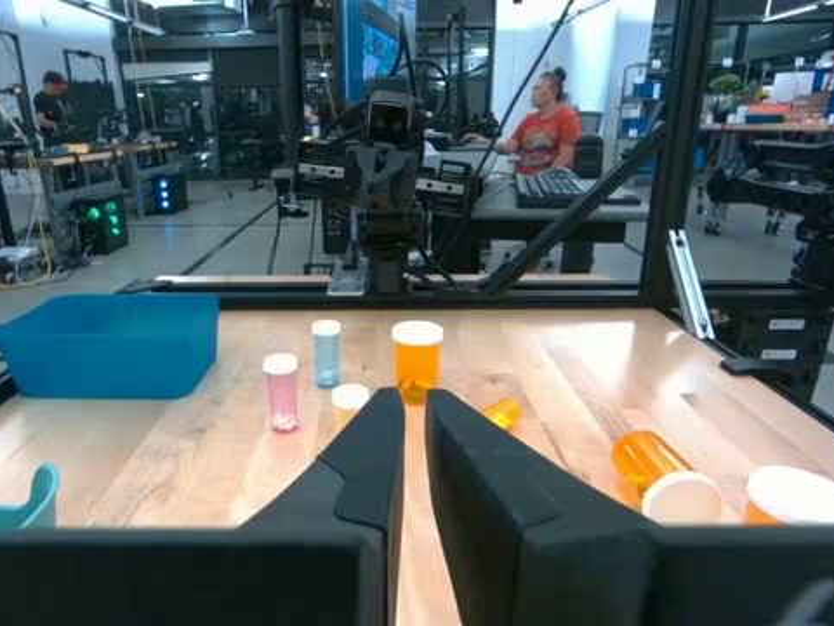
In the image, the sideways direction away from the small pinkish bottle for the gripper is right.
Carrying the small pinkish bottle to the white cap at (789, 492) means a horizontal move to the right in the frame.
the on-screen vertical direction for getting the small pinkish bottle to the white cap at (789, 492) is down
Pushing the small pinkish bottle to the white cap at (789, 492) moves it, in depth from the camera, closer
